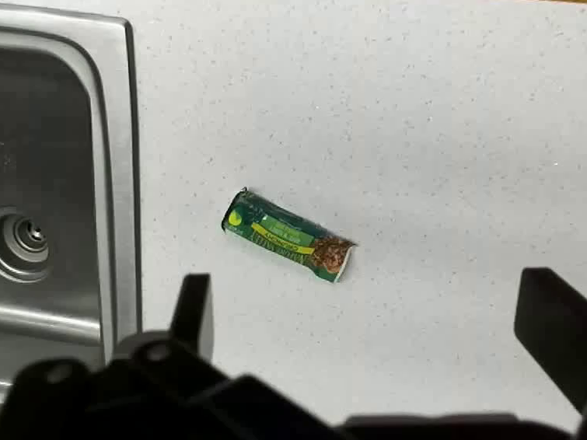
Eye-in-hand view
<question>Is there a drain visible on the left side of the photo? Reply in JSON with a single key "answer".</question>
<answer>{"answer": "yes"}</answer>
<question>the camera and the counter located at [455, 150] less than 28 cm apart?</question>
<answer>No</answer>
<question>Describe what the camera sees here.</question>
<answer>The camera looks down at a pale, speckled countertop with a green snack bar wrapper lying on it. Part of a metal sink is on the left. Black gripper parts show along the bottom and right edge.</answer>
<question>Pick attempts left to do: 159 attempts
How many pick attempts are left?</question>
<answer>159 attempts</answer>
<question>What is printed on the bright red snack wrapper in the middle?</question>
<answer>The snack wrapper is green, not red, and it has a yellow stripe and a picture of brown food on it.</answer>
